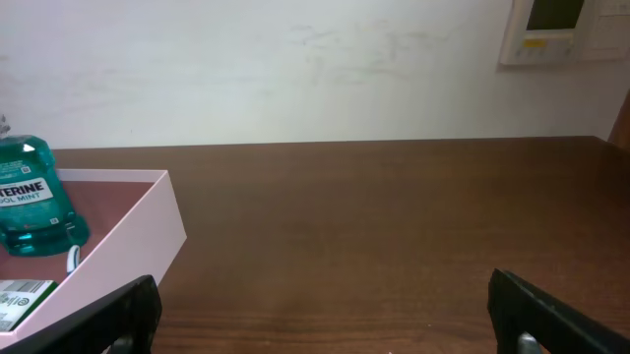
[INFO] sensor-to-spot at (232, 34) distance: 53 cm
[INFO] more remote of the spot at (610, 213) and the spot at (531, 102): the spot at (531, 102)
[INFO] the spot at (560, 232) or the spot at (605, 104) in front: the spot at (560, 232)
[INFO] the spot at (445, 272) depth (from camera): 33 cm
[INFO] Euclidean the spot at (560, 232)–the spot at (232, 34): 55 cm
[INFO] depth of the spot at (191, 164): 55 cm
